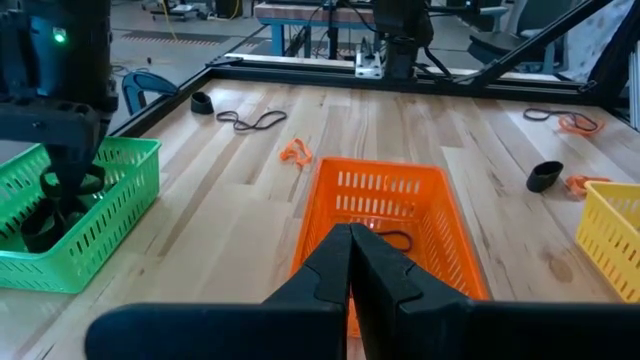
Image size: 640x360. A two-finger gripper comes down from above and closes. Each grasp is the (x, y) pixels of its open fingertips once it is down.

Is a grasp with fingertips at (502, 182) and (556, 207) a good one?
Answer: No

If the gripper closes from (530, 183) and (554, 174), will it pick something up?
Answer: No

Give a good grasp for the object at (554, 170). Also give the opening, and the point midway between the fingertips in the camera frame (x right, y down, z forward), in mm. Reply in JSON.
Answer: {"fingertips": [[525, 170], [562, 188]], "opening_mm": 44, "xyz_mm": [256, -4, 373]}

